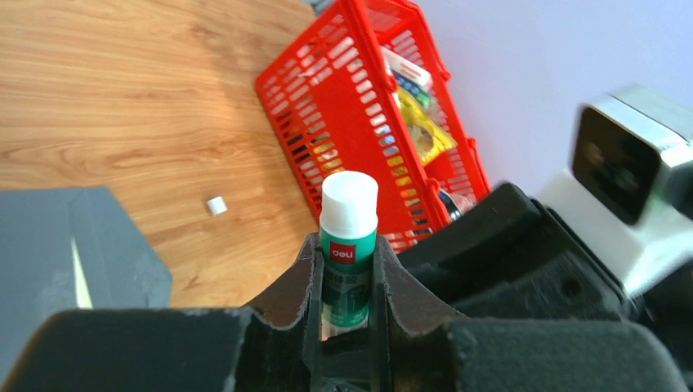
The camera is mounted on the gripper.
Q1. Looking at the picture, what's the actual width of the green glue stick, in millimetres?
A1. 16

